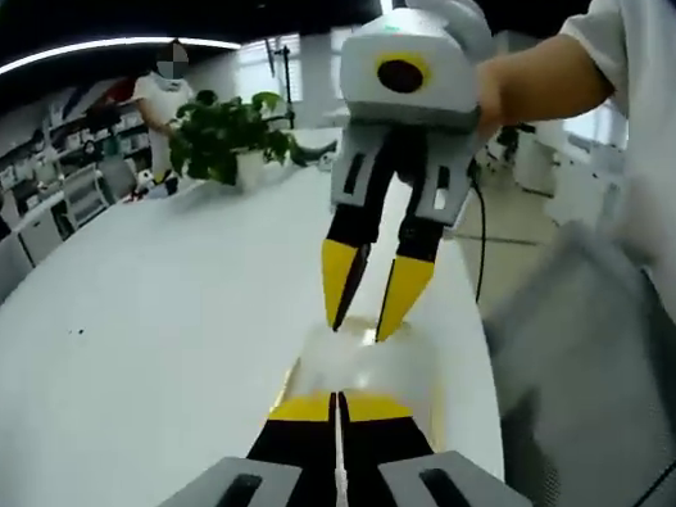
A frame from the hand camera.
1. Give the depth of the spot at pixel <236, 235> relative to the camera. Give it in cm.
51.6 centimetres
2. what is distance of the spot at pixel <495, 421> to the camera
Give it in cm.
19.3 centimetres
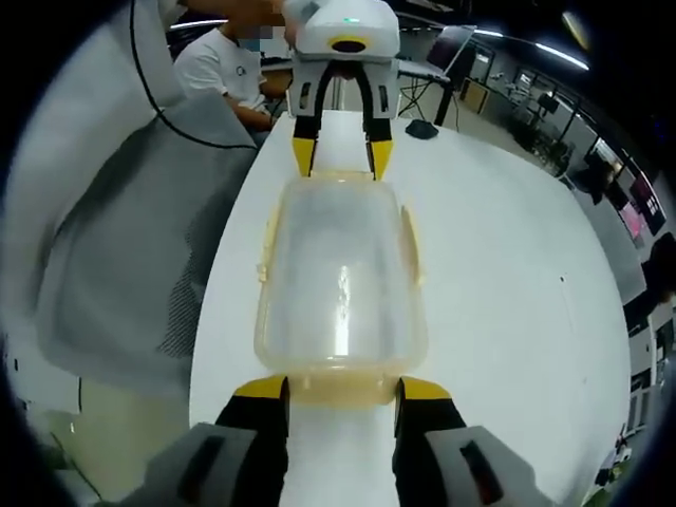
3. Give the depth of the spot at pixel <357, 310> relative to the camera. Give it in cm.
18.2 centimetres
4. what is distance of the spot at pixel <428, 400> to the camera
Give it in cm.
7.8 centimetres
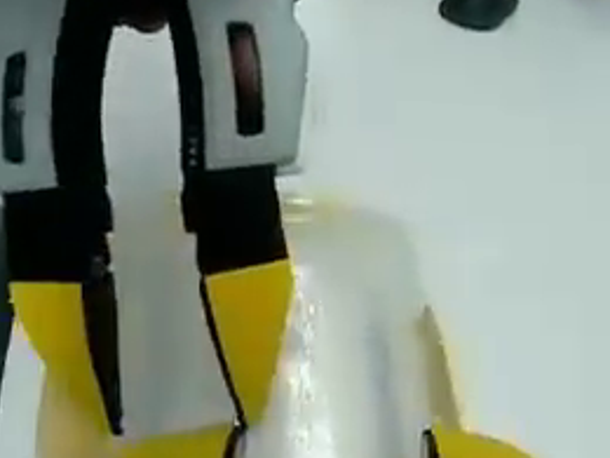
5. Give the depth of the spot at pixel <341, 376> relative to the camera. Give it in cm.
22.8 centimetres
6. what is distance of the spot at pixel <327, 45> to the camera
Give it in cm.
39.5 centimetres
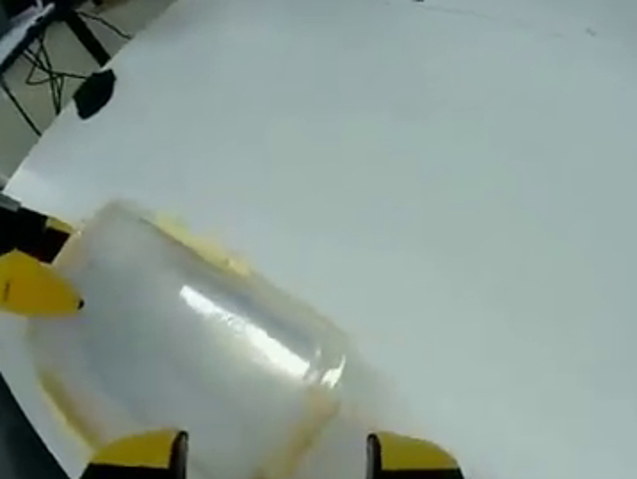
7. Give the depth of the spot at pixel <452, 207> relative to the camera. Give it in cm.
23.9 centimetres
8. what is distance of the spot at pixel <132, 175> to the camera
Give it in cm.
34.1 centimetres
